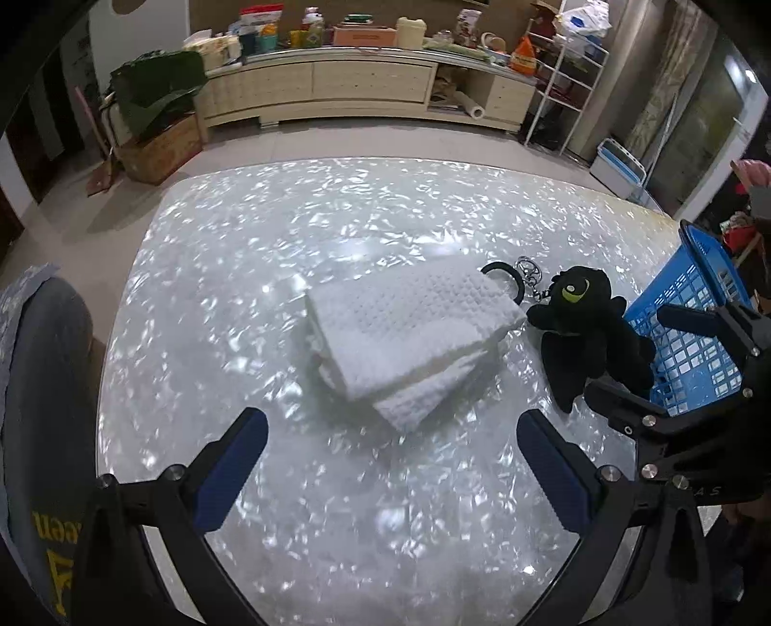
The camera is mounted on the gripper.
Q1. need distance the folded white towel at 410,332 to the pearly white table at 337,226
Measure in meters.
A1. 0.137m.

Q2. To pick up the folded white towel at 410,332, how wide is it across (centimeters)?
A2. 9.1cm.

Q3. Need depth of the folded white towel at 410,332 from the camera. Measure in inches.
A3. 6.9in.

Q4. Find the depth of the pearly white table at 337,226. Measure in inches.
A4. 10.1in.

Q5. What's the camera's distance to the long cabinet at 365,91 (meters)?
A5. 1.049m.

